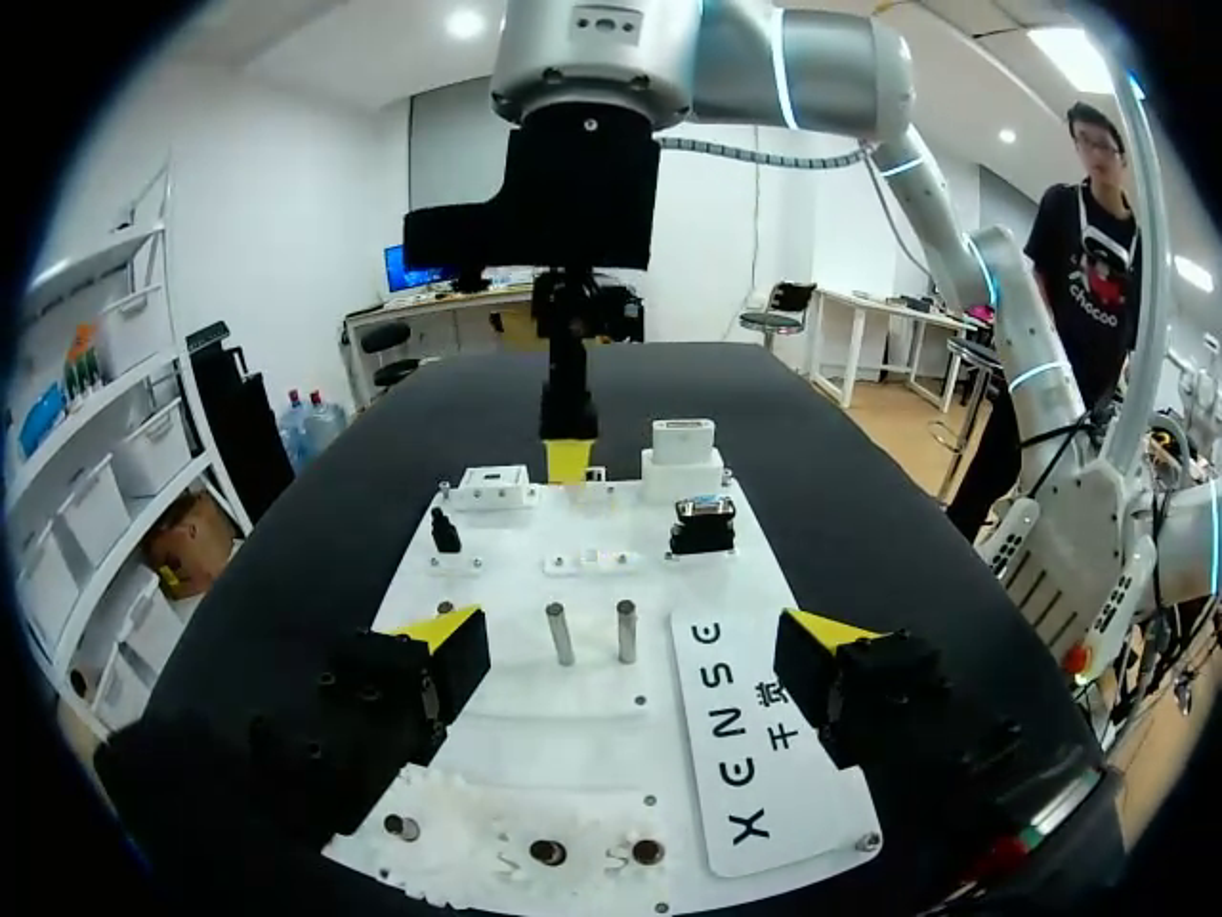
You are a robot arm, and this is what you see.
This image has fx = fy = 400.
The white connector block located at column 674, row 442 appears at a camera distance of 288 mm.
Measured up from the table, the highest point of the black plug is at 45 mm.
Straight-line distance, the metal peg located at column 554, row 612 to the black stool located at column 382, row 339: 2267 mm.
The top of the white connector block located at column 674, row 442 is 62 mm above the table.
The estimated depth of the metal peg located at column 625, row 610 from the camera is 161 mm.
